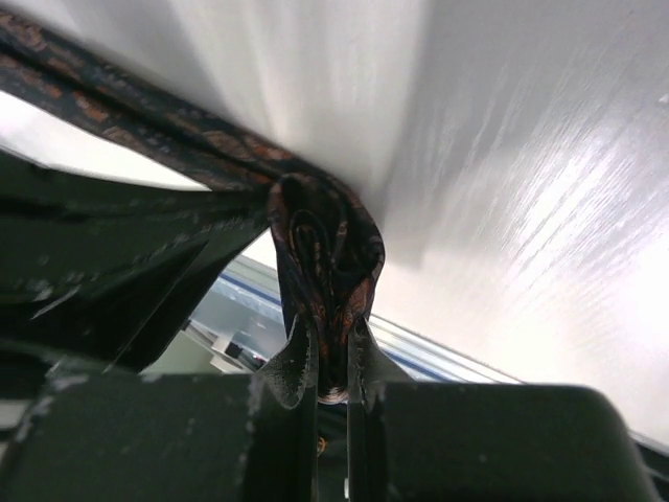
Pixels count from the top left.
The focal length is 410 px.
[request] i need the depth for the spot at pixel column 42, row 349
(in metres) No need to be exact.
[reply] 0.09
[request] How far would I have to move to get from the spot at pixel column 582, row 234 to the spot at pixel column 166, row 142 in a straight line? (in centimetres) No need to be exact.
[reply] 16
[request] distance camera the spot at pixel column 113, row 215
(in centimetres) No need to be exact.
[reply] 10
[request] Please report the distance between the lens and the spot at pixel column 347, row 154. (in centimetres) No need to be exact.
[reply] 14
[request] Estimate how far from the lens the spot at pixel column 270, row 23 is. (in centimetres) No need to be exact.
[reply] 11
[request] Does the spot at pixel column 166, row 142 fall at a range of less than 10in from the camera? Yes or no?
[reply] yes
